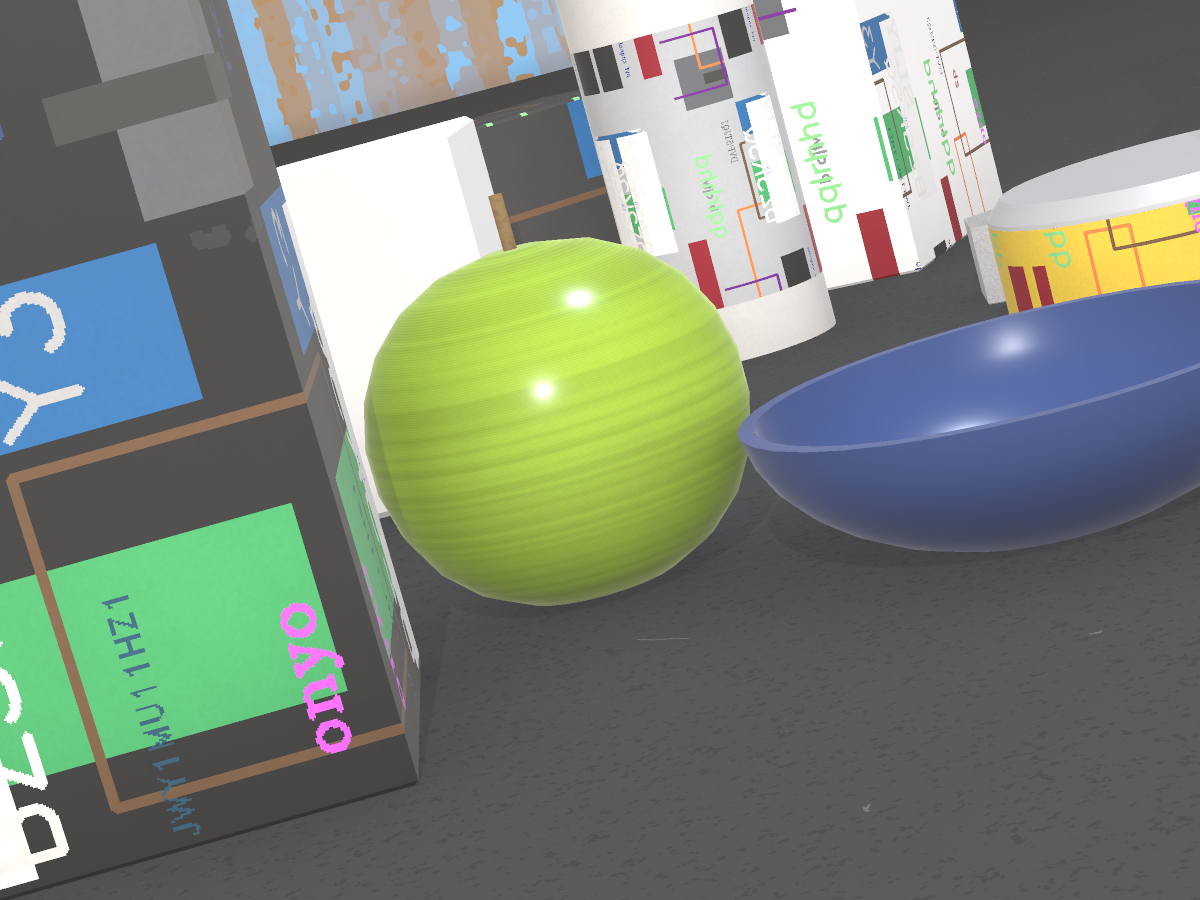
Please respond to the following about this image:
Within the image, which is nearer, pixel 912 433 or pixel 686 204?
pixel 912 433

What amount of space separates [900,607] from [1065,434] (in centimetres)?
4.0

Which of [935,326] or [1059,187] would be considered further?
[935,326]

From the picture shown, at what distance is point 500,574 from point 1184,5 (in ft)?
3.860

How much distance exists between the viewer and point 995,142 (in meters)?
1.073

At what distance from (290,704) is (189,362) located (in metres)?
0.053

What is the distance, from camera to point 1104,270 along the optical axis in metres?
0.560

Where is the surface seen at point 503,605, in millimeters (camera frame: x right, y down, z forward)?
(-18, 29, 493)

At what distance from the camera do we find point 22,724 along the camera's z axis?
38.6 centimetres

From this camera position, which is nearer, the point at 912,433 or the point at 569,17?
the point at 912,433

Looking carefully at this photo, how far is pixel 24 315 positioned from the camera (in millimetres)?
376

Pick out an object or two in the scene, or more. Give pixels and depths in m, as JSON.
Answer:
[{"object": "bowl", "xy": [1005, 461], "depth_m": 0.400}]

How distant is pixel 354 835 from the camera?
37.5 centimetres

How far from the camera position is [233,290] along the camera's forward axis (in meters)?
0.378

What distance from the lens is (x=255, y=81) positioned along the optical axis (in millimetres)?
3689

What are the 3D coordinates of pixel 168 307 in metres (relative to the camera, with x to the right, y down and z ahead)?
(-0.062, -0.020, 0.377)

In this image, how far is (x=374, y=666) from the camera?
388mm

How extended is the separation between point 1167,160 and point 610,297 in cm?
18.5
